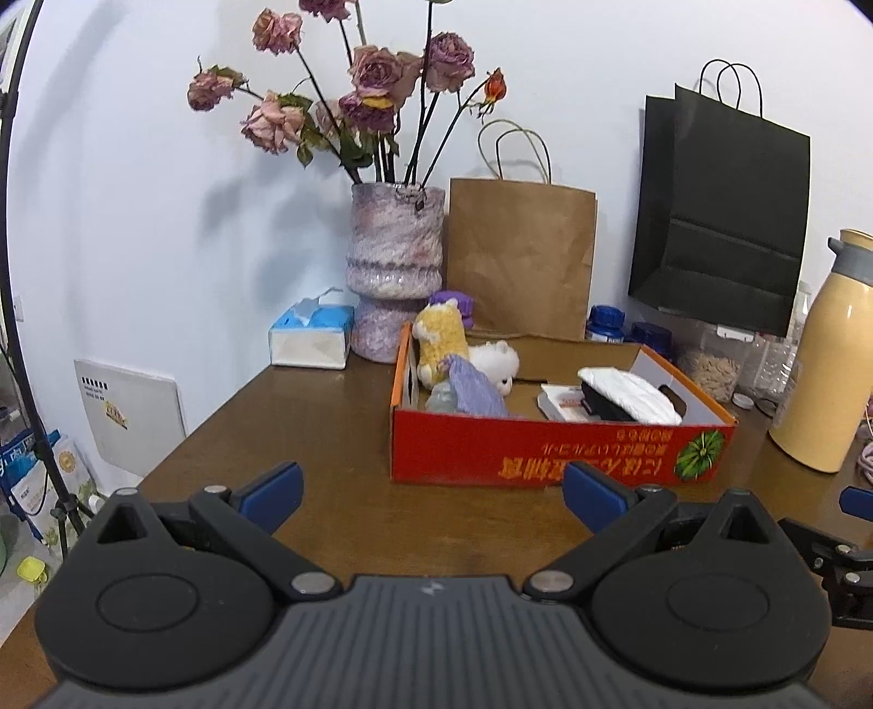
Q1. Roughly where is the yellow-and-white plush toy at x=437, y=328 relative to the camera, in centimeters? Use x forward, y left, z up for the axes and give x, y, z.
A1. (44.5, -0.5, 3.9)

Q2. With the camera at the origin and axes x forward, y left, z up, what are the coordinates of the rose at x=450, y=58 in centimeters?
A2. (33.1, -1.8, 31.4)

